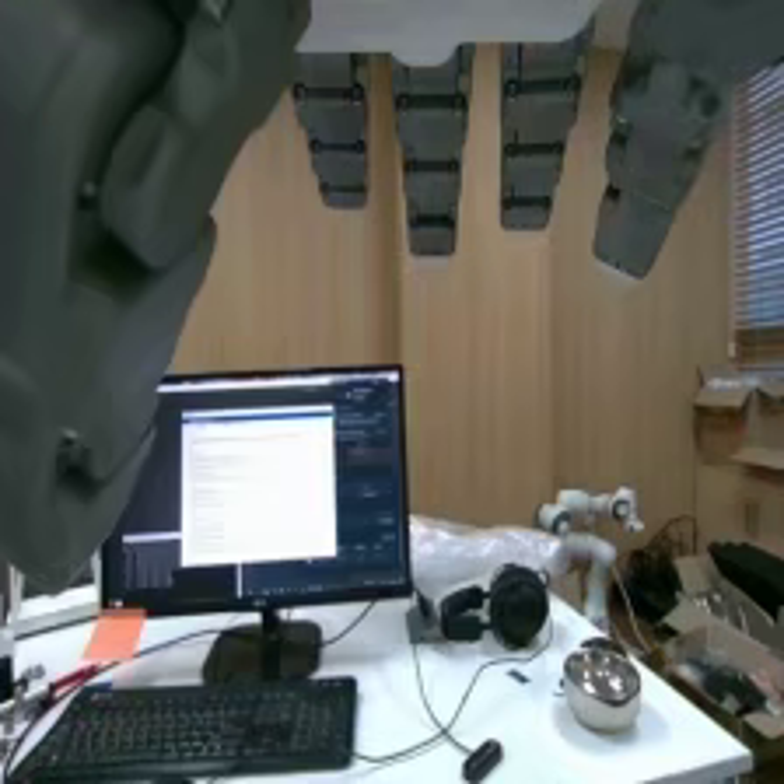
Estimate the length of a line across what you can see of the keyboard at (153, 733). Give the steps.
Real size: about 45.0 cm
Endpoints: (42, 738), (353, 726)
Apparent size = sqrt((353 - 42)^2 + (738 - 726)^2) = 311 px
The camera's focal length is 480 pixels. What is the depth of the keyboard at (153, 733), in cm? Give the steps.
Distance from the camera = focal length * real size / apparent size = 480 * 45.0 / 311 = 69.5 cm
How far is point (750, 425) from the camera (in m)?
2.822
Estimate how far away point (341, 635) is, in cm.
94.2
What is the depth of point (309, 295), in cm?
260.1
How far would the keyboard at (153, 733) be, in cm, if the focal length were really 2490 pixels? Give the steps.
Distance from the camera = focal length * real size / apparent size = 2490 * 45.0 / 311 = 360.3 cm
